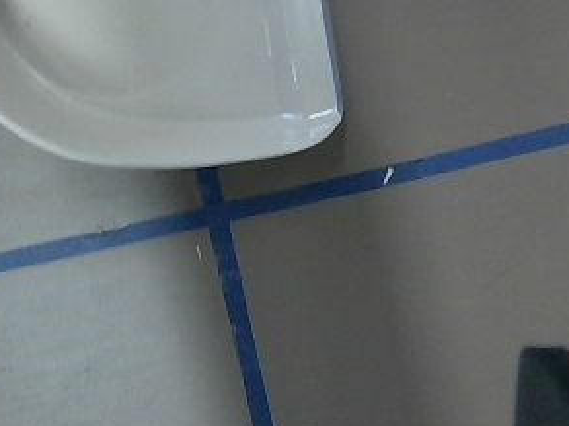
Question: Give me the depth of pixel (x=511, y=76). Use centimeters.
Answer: ~43.1 centimeters

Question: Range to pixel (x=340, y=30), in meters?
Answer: ~0.413 meters

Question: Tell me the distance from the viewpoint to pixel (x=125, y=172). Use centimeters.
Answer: ~42.0 centimeters

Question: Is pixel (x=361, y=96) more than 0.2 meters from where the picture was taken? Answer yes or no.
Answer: Yes

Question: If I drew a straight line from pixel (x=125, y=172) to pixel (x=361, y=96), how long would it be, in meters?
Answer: ~0.115 meters

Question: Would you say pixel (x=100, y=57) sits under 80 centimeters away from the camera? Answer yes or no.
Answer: Yes

